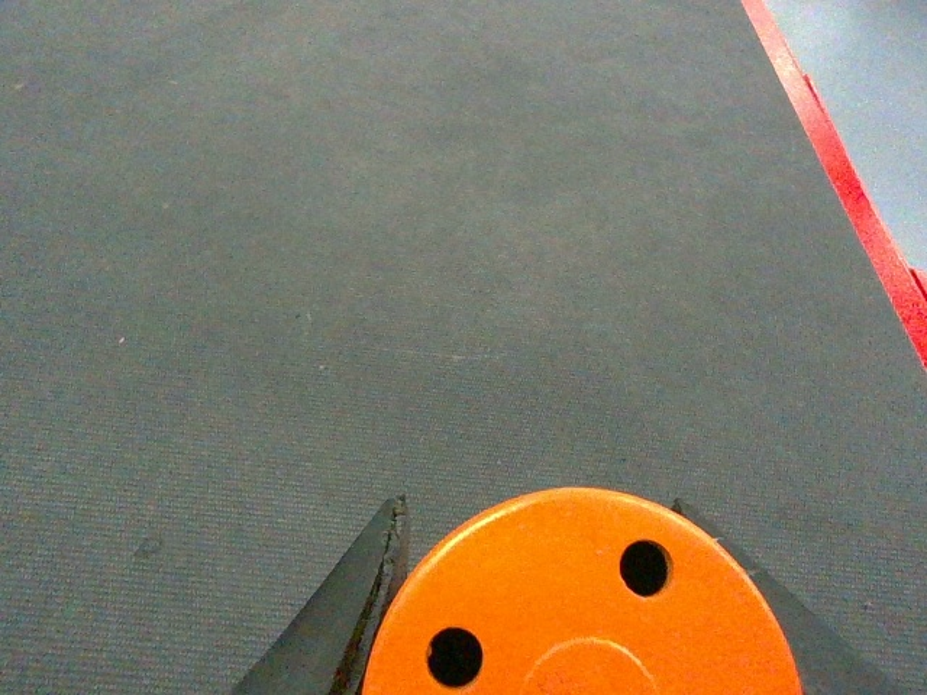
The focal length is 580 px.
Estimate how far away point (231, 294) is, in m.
0.321
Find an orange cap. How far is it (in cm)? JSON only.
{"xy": [580, 601], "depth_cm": 6.4}
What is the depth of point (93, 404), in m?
0.273
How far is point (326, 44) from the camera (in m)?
0.510
